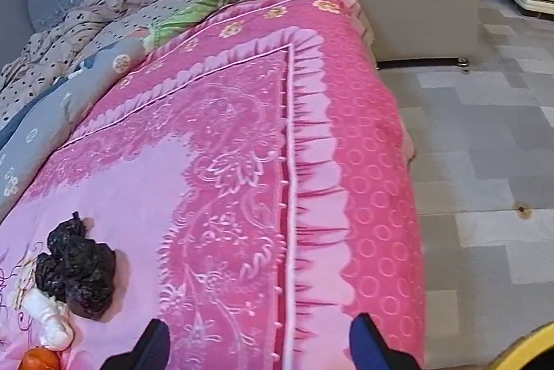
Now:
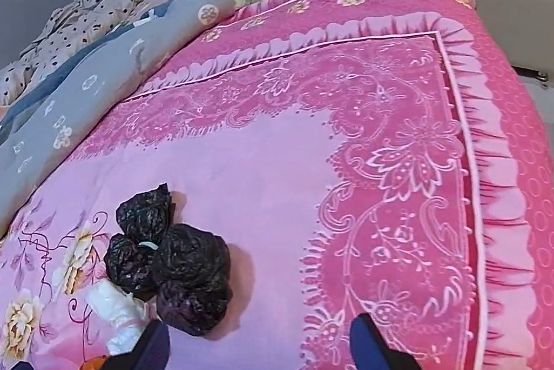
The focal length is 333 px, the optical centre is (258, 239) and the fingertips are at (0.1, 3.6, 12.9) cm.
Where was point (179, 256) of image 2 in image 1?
[72, 259]
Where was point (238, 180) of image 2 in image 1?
[126, 201]
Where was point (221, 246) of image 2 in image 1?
[102, 249]
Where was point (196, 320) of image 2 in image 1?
[87, 304]
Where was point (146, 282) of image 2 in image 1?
[60, 285]
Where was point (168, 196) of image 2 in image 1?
[78, 221]
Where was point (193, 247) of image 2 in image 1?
[79, 250]
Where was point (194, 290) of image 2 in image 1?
[83, 281]
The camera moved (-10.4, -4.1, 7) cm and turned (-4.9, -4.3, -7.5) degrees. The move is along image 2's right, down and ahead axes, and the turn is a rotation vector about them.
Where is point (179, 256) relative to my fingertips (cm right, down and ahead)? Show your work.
Match in image 1: (72, 259)
Lens distortion: too large to triangulate
Estimated depth ≈ 23.7 cm
Right of the camera = (x - centre x) · depth / focal length = (179 - 258) · 23.7 / 333 = -5.6 cm
Down from the camera = (y - centre y) · depth / focal length = (256 - 239) · 23.7 / 333 = 1.2 cm
From the fingertips = (right, down, depth) - fingertips = (-5.6, 1.2, 23.7) - (0.1, 3.6, 12.9) = (-5.7, -2.4, 10.8) cm
Between the fingers? no
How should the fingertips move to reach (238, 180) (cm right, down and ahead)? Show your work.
Match in image 1: (126, 201)
Lens distortion: too large to triangulate
Estimated depth ≈ 31.7 cm
Right of the camera = (x - centre x) · depth / focal length = (238 - 258) · 31.7 / 333 = -1.9 cm
Down from the camera = (y - centre y) · depth / focal length = (180 - 239) · 31.7 / 333 = -5.6 cm
From the fingertips = (right, down, depth) - fingertips = (-1.9, -5.6, 31.7) - (0.1, 3.6, 12.9) = (-2.0, -9.2, 18.8) cm
Between the fingers? no
